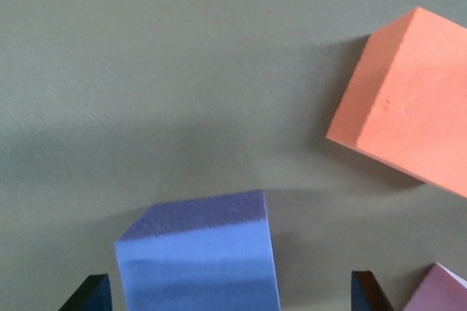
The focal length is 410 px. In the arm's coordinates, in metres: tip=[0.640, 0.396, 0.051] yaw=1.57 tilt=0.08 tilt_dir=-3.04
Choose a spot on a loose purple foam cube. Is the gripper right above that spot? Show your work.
Loose purple foam cube: at (200, 293)
Spot straight below the gripper: (231, 279)
Error right in the image: about -0.012 m
Error up in the image: about -0.003 m
Image right, in the arm's axes = (cos(yaw), sin(yaw)) = (cos(1.57), sin(1.57)) = (0.001, 1.000)
Image up, in the arm's axes = (-sin(yaw), cos(yaw)) = (-1.000, 0.001)
Move = error right * image right + error up * image up = -0.012 * (0.001, 1.000) + (-0.003) * (-1.000, 0.001) = (0.003, -0.012) m
Target = tip + move = (0.640, 0.396) + (0.003, -0.012) = (0.643, 0.384) m
Length of the move = sqrt(0.003^2 + (-0.012)^2) = 0.012 m
Lined up (within 0.02 m)? 0.012 < 0.02, so yes
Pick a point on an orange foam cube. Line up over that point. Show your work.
Orange foam cube: at (443, 119)
Spot straight below the gripper: (231, 279)
Error right in the image: about 0.083 m
Error up in the image: about 0.064 m
Image right, in the arm's axes = (cos(yaw), sin(yaw)) = (cos(1.57), sin(1.57)) = (0.001, 1.000)
Image up, in the arm's axes = (-sin(yaw), cos(yaw)) = (-1.000, 0.001)
Move = error right * image right + error up * image up = 0.083 * (0.001, 1.000) + 0.064 * (-1.000, 0.001) = (-0.064, 0.083) m
Target = tip + move = (0.640, 0.396) + (-0.064, 0.083) = (0.576, 0.479) m
Length of the move = sqrt((-0.064)^2 + 0.083^2) = 0.105 m
Lined up to begin with (within 0.02 m)? 0.105 >= 0.02, so no
